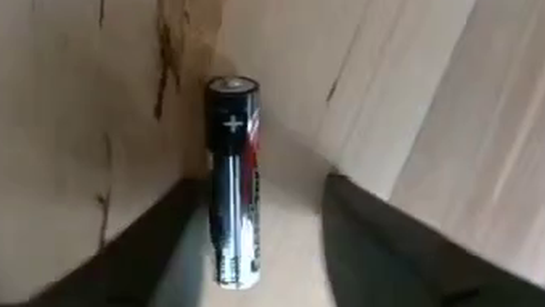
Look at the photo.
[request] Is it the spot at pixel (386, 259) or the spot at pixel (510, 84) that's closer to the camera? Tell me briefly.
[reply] It looks like the spot at pixel (386, 259) is nearer.
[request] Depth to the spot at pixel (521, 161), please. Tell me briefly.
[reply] 11.0 centimetres from the camera.
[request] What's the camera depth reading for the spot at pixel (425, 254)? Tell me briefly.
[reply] Maybe 7.3 centimetres.
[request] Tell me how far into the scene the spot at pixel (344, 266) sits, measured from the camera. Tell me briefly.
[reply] It's about 9.2 centimetres away.
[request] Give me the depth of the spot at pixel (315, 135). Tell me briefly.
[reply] 10.0 centimetres or so.
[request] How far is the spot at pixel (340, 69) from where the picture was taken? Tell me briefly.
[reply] Approximately 9.5 centimetres.
